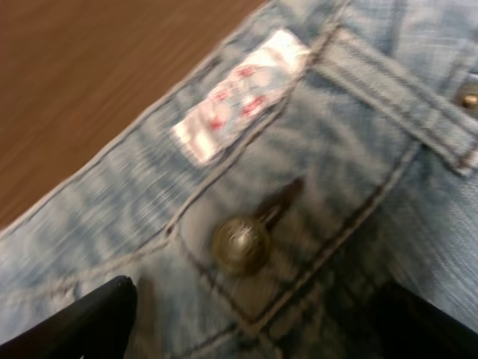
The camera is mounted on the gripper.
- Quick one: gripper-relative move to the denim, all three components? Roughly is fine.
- 5 cm to the right / 2 cm up / 1 cm forward.
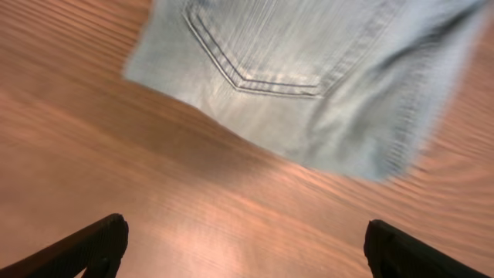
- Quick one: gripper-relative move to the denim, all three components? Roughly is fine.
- 6 cm to the right / 3 cm up / 11 cm forward.
